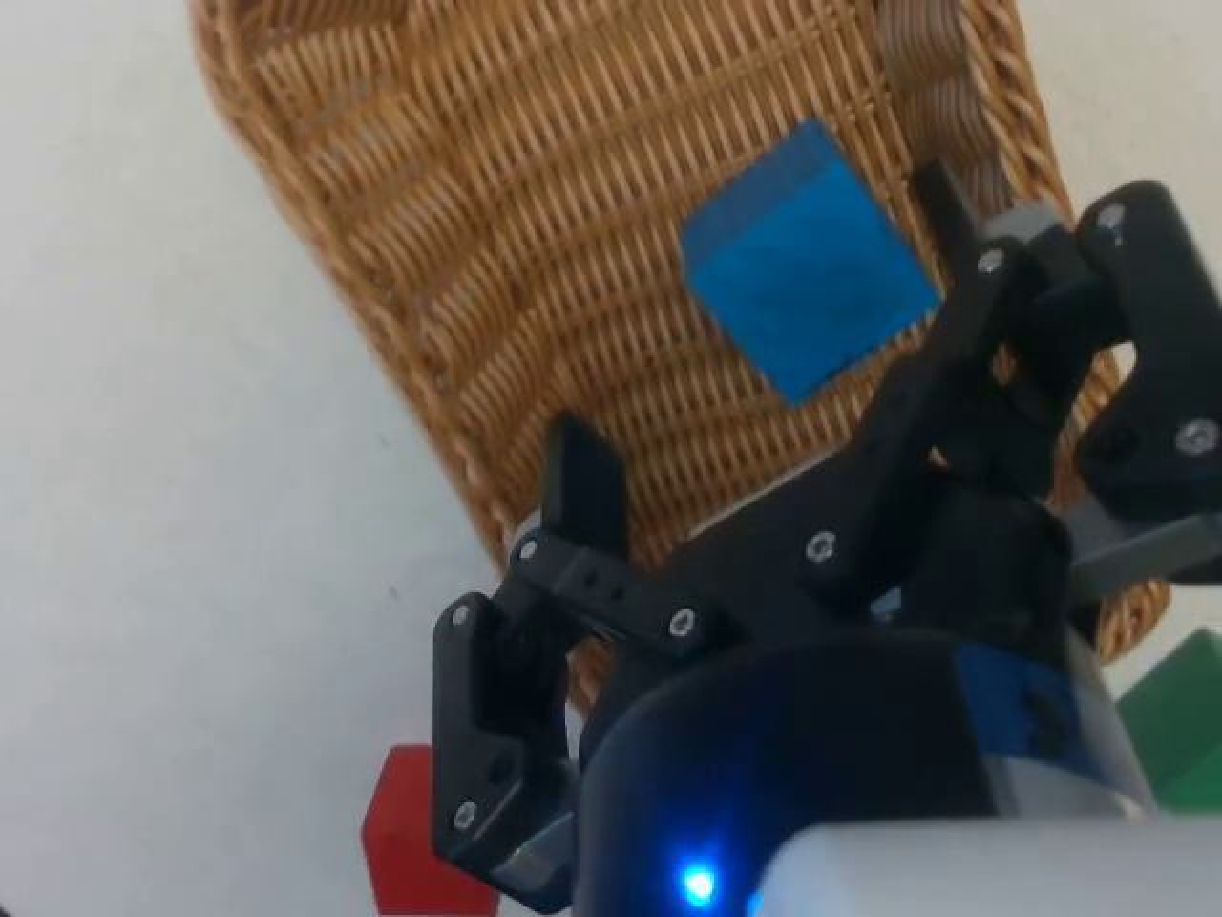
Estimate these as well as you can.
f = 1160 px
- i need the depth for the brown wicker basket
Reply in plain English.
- The brown wicker basket appears at a camera distance of 14.0 inches.
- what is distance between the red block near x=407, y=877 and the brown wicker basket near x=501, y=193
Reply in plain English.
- From the red block near x=407, y=877 to the brown wicker basket near x=501, y=193 it is 10.9 inches.
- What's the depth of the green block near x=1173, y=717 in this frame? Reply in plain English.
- The estimated depth of the green block near x=1173, y=717 from the camera is 16.8 inches.
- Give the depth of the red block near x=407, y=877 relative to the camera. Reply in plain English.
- The red block near x=407, y=877 lies at roughly 18.4 inches from the camera.
